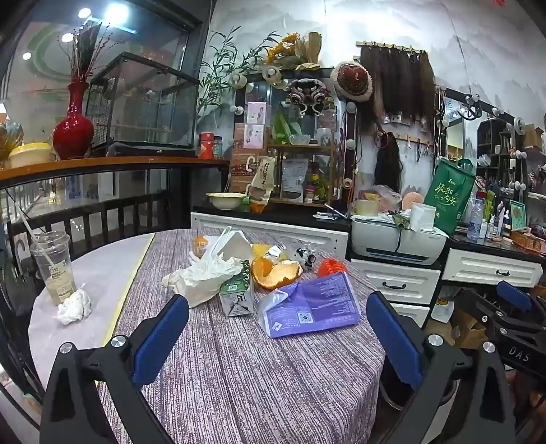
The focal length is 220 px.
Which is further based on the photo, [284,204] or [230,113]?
[230,113]

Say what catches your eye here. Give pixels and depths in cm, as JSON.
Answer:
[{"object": "purple packet", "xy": [309, 307], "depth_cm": 32.5}, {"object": "cloth-covered desk", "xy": [241, 368], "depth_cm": 21.9}]

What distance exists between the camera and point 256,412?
0.16m

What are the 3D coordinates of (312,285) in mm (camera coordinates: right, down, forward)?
(66, 107, 355)

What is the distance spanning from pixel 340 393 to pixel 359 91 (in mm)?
1201

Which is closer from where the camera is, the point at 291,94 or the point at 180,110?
the point at 291,94

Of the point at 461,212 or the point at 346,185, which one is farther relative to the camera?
the point at 346,185

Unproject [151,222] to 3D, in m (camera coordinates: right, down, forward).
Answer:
(-0.948, -0.006, 1.542)

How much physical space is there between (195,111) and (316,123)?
733 millimetres

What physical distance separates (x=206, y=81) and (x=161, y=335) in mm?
1672

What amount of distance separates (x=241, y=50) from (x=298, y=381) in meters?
1.69

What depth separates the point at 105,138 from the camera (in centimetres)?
67.9

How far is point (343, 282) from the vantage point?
0.35 metres

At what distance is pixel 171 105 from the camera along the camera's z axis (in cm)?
122.9

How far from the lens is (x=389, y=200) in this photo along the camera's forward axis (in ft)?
3.05

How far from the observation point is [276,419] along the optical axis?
150 millimetres

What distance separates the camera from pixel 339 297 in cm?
34.0

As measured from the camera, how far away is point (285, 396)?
18.1 centimetres
